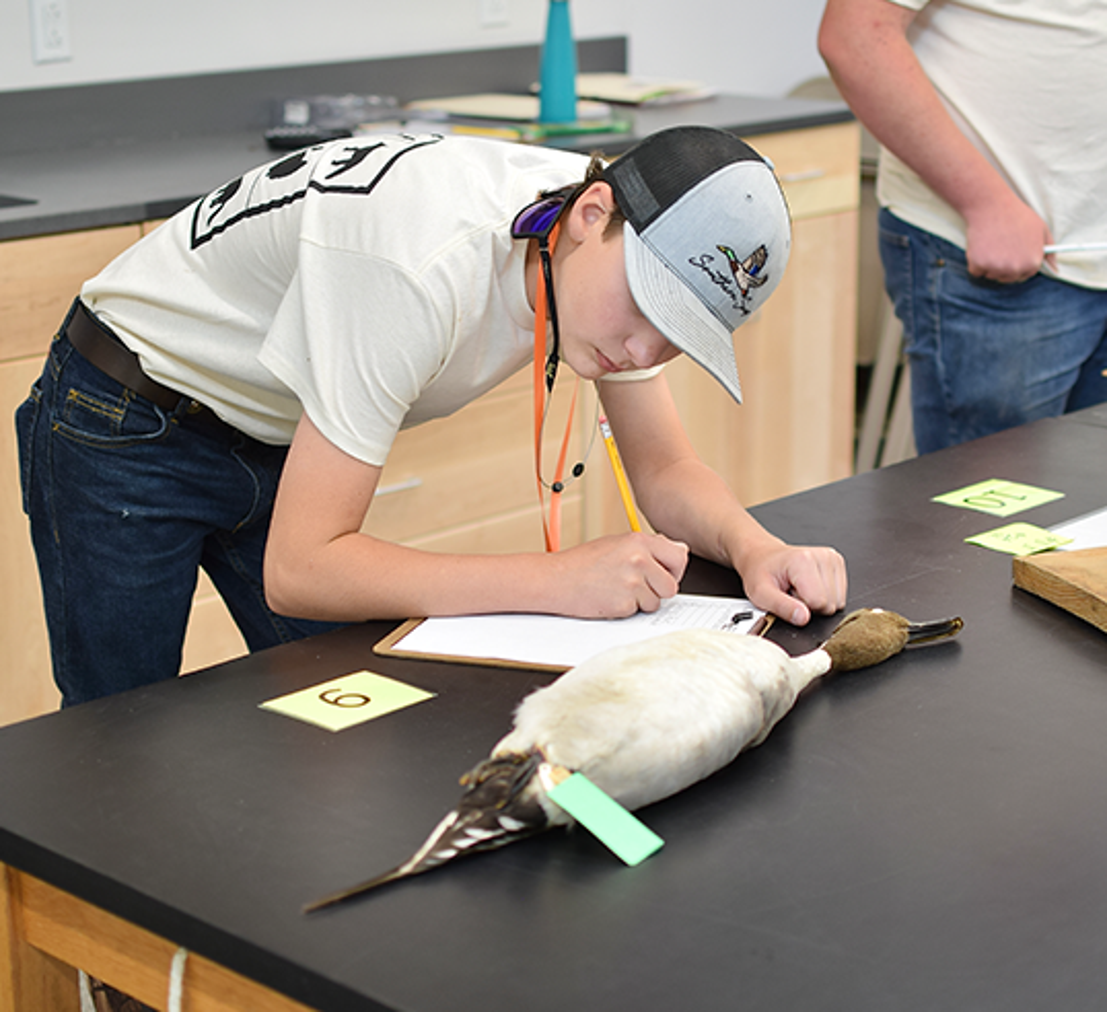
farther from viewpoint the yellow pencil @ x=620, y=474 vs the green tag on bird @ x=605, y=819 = the yellow pencil
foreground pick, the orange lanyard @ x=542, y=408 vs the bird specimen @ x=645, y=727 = the bird specimen
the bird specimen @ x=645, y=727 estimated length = 0.52m
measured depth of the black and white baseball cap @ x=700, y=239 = 1.90m
